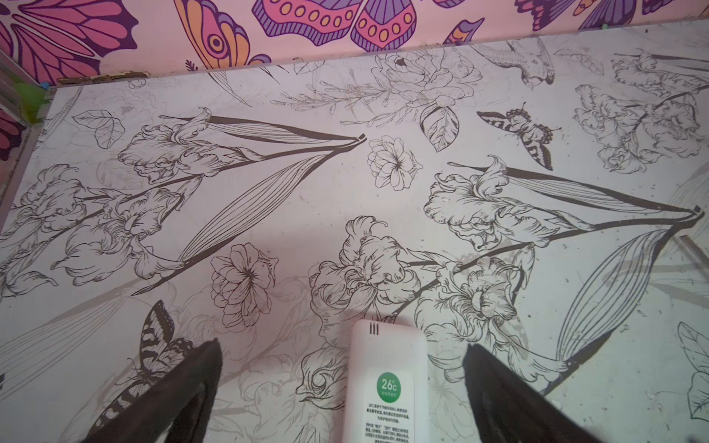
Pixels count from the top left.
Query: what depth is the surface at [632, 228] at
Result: around 23.6 centimeters
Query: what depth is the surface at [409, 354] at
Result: around 17.4 centimeters
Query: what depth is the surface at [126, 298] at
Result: around 19.6 centimeters
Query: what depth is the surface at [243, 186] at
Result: around 24.3 centimeters
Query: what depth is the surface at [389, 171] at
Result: around 25.6 centimeters
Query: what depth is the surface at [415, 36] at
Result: around 36.3 centimeters
